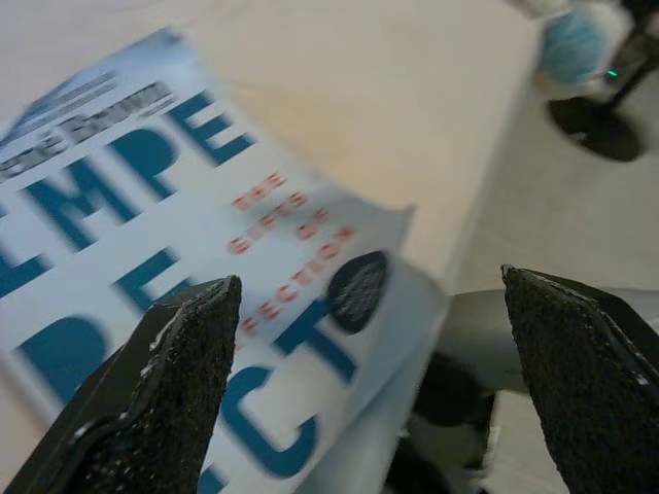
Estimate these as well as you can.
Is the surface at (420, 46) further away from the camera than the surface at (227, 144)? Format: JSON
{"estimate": true}
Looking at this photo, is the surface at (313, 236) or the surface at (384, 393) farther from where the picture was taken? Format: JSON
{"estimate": "surface at (313, 236)"}
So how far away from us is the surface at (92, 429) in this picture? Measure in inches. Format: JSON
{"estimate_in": 2.1}
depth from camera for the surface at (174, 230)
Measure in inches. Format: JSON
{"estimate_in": 7.5}
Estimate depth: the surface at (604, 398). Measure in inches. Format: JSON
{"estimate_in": 2.6}
